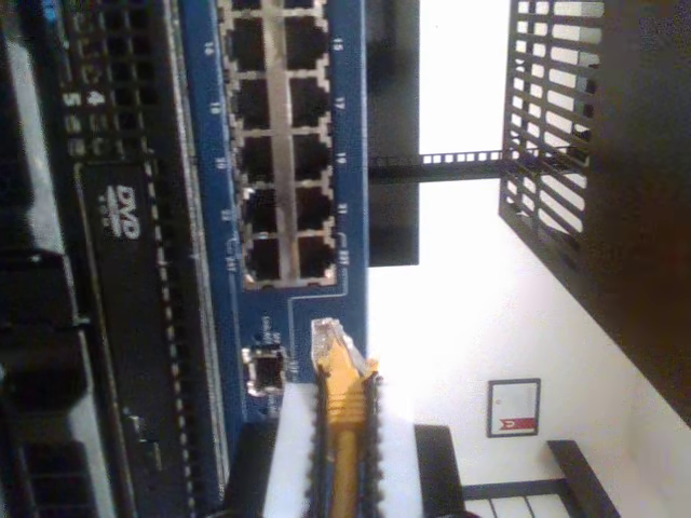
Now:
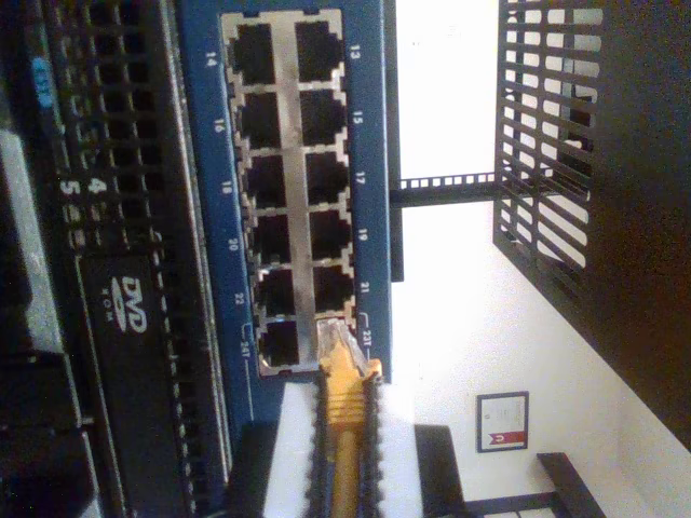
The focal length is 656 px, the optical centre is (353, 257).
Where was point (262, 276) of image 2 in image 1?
[248, 195]
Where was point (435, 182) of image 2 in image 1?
[448, 159]
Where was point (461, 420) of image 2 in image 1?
[472, 405]
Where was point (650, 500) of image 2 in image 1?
[659, 490]
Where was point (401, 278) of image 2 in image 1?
[415, 261]
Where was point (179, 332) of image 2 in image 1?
[169, 240]
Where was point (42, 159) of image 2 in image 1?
[46, 70]
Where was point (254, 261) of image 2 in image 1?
[240, 180]
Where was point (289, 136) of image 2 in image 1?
[274, 60]
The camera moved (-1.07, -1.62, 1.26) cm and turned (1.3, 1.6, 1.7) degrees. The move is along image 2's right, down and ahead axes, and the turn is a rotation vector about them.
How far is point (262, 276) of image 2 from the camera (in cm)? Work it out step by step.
In image 1: (248, 195)
Lens distortion: small
Corrected for the turn = (248, 195) rotated by (-1.3, -1.6, -1.7) degrees = (228, 213)
Parallax in y = 213 - 276 = -63 px
Pixels from centre = 213 - 257 = -44 px
Depth = (focal length × move down - pixels from centre × move ahead) / parallax = (656 × (-1.62) - (-44) × 1.26) / (-63) = (-1062.72 - (-55.44)) / (-63) = -1007.28 / (-63) = 16.0 cm
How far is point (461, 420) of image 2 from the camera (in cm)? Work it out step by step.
In image 1: (472, 405)
Lens distortion: small
Corrected for the turn = (472, 405) rotated by (-1.3, -1.6, -1.7) degrees = (458, 417)
Parallax in x = 458 - 461 = -3 px, too small to triangulate
Estimated depth ≈ 330.7 cm
